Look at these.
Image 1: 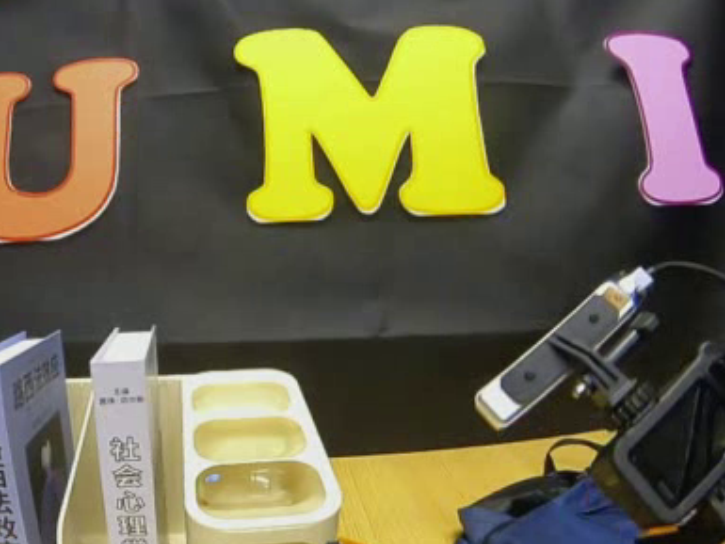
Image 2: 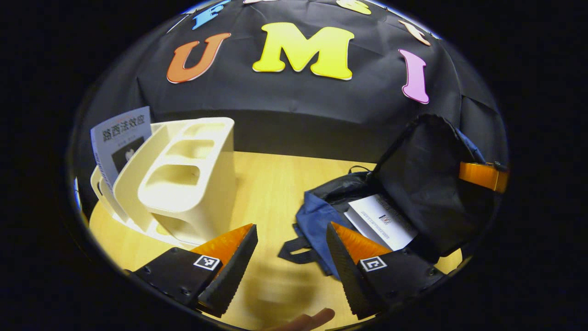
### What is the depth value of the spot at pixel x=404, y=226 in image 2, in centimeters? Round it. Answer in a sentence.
The spot at pixel x=404, y=226 in image 2 sits about 20 cm away.

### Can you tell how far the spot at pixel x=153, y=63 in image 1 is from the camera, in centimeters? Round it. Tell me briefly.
About 74 cm.

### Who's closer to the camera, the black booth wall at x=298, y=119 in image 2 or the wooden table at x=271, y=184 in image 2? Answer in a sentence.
The wooden table is the nearer one.

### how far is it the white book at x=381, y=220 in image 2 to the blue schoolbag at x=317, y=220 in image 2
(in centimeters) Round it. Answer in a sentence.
My estimate is 12 cm.

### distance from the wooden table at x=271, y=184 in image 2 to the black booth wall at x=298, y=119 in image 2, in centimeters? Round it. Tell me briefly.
Looks like 26 cm.

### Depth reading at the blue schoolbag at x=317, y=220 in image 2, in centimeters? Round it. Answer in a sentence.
The depth is 24 cm.

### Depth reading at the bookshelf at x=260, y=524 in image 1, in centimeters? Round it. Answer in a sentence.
I'd say 32 cm.

